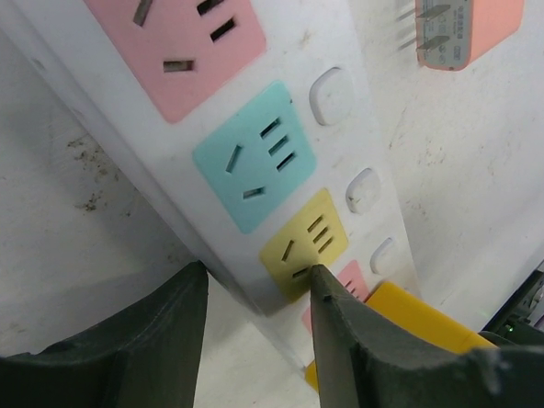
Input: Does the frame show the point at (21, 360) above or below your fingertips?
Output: Below.
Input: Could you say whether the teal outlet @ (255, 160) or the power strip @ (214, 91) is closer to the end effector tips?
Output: The teal outlet.
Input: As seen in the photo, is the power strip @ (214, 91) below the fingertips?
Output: No.
